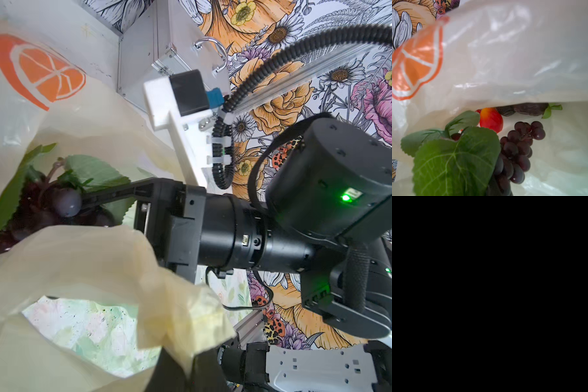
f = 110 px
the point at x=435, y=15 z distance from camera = 43 cm
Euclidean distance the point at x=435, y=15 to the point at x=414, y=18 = 8 cm
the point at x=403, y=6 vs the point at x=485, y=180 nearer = the point at x=485, y=180
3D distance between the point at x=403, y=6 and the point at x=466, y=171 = 52 cm
